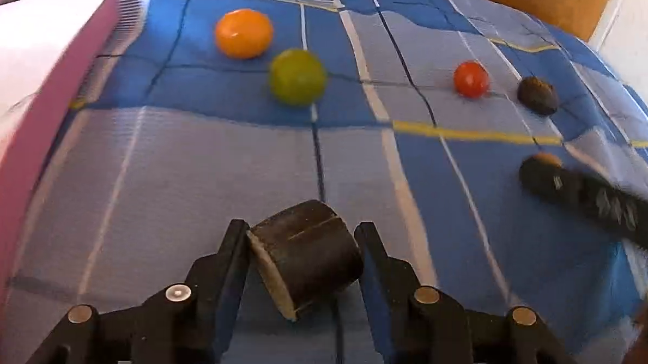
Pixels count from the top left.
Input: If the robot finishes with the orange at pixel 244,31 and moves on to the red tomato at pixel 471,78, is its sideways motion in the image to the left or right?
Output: right
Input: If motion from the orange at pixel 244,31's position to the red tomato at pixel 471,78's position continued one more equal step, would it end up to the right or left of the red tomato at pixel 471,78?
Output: right
